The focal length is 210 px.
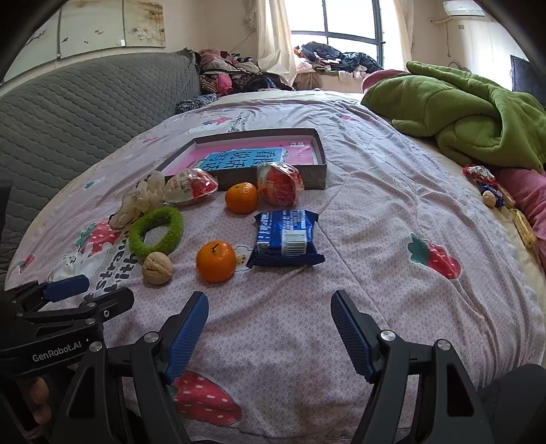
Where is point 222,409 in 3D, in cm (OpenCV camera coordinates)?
(-3.3, 11.7, 10.6)

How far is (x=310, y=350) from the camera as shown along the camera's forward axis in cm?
13.2

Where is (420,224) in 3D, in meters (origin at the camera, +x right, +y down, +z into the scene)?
(0.180, -0.017, 0.207)

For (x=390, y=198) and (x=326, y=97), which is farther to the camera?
(x=326, y=97)

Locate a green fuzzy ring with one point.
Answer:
(156, 234)

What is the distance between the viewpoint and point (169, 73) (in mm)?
1026

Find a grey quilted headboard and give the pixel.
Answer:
(78, 113)

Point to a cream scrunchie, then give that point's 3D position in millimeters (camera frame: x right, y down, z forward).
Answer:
[140, 200], at (-161, -48, 219)

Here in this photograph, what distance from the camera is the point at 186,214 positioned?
257 millimetres

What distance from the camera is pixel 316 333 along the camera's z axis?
142 mm

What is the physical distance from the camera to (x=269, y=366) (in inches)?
4.93

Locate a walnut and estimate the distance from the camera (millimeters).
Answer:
[157, 268], 177 millimeters

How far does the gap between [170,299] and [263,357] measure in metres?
0.099

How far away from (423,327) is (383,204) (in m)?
0.166

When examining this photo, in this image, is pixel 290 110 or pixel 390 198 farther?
pixel 290 110

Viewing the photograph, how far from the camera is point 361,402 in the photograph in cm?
9.9

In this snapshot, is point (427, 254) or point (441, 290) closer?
point (441, 290)

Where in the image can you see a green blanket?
(471,109)

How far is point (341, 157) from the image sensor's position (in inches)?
14.35

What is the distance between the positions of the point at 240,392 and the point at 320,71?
10.093 feet

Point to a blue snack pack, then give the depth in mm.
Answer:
(286, 236), 185 mm

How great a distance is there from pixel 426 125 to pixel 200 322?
752mm

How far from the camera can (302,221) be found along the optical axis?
0.197 m
